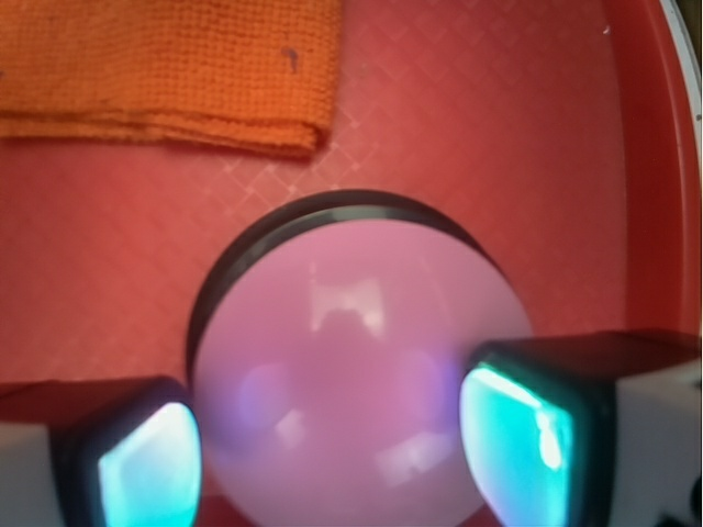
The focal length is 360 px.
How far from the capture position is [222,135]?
88mm

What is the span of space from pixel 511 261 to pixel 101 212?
0.12m

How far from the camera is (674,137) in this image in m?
0.10

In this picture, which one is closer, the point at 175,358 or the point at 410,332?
the point at 410,332

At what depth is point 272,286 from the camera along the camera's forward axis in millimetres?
69

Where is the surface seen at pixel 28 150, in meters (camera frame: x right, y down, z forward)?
(-0.086, -0.033, 0.094)

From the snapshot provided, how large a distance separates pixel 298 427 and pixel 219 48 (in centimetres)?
8.6

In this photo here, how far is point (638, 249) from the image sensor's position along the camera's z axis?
10.6 centimetres

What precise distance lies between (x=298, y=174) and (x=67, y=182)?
2.52 inches

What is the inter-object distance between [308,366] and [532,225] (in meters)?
0.08

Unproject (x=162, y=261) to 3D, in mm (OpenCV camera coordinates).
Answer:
(-47, -2, 98)

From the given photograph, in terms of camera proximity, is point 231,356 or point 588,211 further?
point 588,211

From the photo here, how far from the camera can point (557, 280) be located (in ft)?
0.35

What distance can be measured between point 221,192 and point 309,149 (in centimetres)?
2.7

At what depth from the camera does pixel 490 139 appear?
4.07 inches

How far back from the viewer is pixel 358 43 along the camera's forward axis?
0.325 feet

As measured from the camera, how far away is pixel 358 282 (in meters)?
0.07

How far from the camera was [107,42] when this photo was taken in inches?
3.23

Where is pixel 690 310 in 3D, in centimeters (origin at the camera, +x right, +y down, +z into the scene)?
(10.5, 1.2, 9.6)

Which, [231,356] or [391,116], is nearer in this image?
[231,356]

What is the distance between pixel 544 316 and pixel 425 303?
2.35 inches
